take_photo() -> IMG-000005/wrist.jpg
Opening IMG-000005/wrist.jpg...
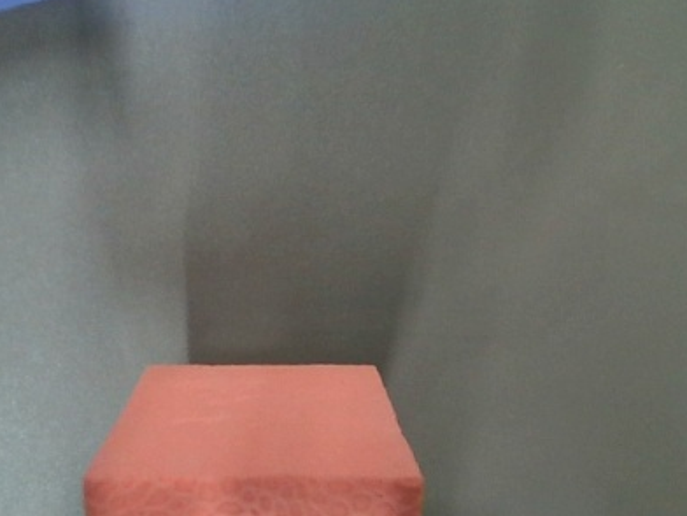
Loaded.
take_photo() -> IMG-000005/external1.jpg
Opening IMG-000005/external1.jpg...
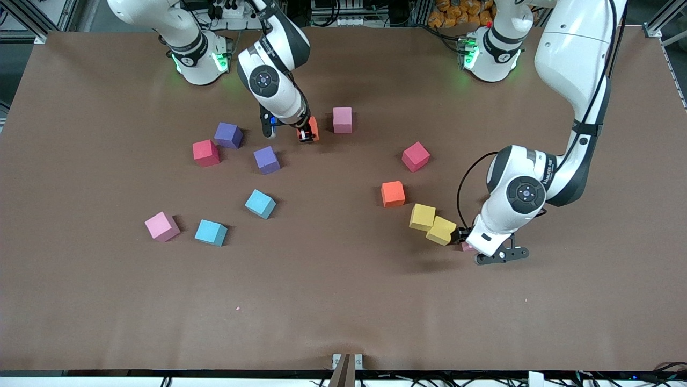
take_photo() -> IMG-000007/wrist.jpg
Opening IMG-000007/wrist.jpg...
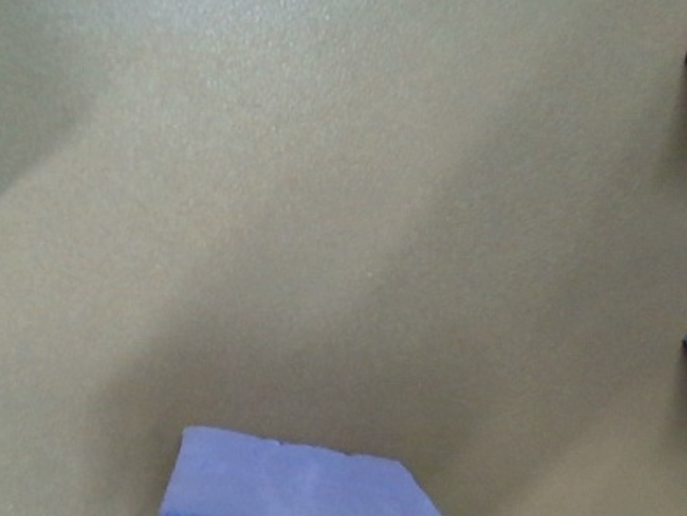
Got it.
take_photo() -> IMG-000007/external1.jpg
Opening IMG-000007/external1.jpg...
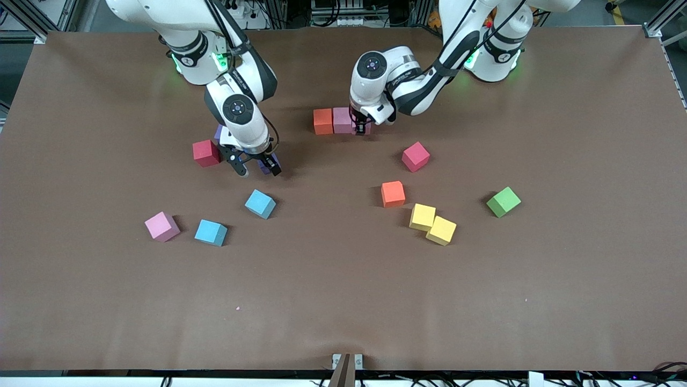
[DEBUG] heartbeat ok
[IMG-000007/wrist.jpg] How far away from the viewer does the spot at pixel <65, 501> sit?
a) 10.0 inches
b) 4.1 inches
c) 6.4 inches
c
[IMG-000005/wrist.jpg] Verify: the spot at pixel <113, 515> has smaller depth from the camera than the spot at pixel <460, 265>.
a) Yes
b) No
a
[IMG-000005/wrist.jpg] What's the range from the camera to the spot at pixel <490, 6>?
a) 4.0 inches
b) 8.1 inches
b
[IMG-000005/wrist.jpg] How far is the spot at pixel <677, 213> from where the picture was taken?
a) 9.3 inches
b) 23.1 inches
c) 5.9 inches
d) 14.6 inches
a
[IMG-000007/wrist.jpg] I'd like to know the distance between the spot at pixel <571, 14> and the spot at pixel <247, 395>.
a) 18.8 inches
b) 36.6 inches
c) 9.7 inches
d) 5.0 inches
d
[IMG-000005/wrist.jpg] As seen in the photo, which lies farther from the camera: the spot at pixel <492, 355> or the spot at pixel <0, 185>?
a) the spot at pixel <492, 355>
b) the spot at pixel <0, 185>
a
